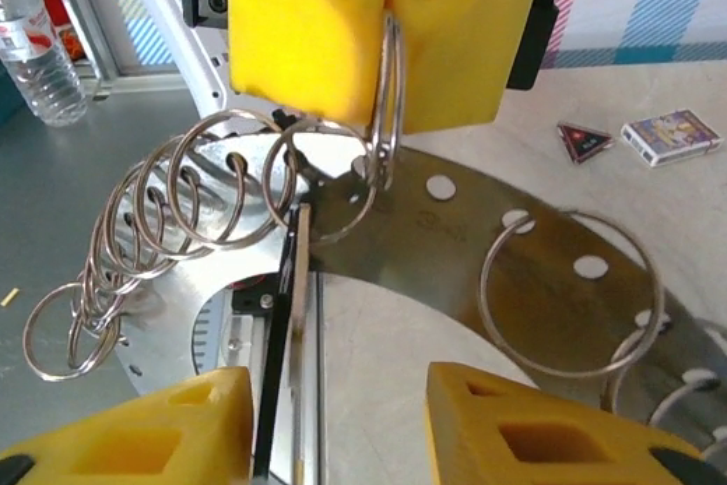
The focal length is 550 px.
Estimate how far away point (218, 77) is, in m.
0.450
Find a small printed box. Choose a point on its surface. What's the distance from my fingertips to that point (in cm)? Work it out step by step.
Where the fingertips would meet: at (337, 396), depth ≈ 9.3 cm
Small printed box: at (673, 137), depth ≈ 62.0 cm
Forward = object depth − fingertip depth = 62.0 − 9.3 = 52.7 cm
Right of the fingertips ≈ 39.0 cm
Down from the fingertips ≈ -9.4 cm
Distance = √(forward² + right² + down²) = √(52.7² + 39.0² + (-9.4)²) = 66.2 cm
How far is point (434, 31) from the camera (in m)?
0.071
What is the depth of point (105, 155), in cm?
67.5
